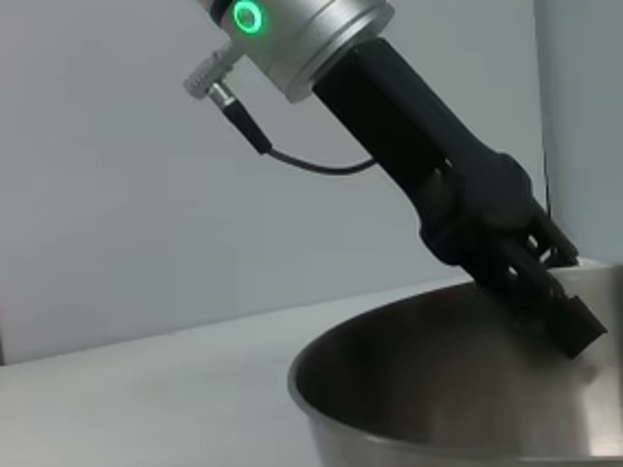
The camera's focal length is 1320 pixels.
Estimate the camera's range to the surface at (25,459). About 690 millimeters.
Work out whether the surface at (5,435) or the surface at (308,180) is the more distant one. The surface at (308,180).
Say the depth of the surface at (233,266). About 941 millimeters.
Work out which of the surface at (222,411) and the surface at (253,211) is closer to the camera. The surface at (222,411).
